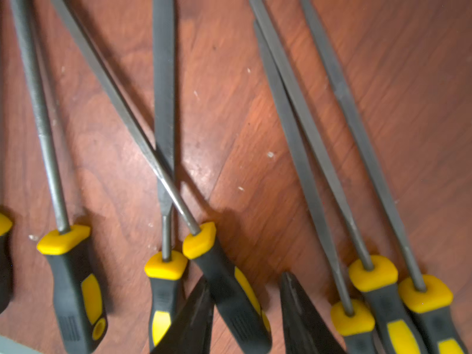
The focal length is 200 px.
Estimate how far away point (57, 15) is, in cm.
6.7
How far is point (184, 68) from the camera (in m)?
0.070
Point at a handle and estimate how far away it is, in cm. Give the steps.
Position in the image: (243, 315)
Endpoints: (214, 300), (247, 281)
Size in pixels = √((247 - 214)² + (300 - 281)²) = 38 px
Physical size ≈ 1.6 cm
Depth = focal length · physical size / size in pixels = 200 · 1.6 / 38 = 8.4 cm
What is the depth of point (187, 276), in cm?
9.8
